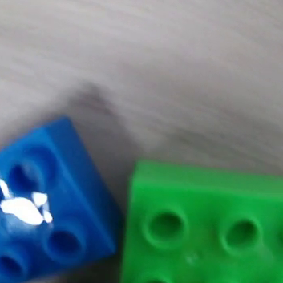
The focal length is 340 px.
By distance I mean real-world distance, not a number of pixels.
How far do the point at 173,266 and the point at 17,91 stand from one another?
59 mm

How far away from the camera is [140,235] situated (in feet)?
0.224

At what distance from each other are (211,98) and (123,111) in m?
0.022

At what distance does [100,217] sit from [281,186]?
0.043 m

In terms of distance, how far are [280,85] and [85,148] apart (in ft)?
0.175

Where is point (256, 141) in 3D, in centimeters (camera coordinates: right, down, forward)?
(3.0, 0.0, 8.3)

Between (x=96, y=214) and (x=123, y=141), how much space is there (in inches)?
0.90

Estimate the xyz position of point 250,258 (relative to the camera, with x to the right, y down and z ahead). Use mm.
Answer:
(24, 25, 68)

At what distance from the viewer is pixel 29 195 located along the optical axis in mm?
68

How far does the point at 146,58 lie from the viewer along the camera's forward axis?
0.081m

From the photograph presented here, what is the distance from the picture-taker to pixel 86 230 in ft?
0.226

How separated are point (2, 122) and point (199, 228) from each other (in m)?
0.058

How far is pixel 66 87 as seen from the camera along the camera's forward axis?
0.084 metres

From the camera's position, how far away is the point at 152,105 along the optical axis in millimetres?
83

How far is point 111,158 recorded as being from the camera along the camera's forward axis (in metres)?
0.087

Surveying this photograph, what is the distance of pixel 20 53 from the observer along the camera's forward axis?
0.083 m

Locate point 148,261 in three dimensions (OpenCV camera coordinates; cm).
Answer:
(0.2, 2.5, 6.9)

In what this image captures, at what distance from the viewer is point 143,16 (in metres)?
0.079
